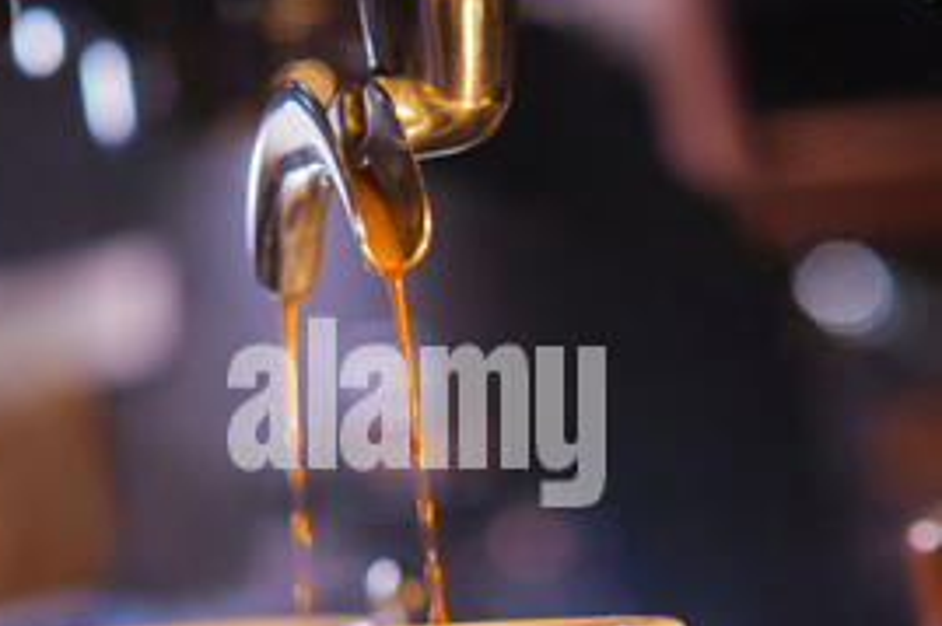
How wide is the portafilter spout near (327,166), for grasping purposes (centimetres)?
2.1
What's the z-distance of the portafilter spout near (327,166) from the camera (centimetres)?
43.1
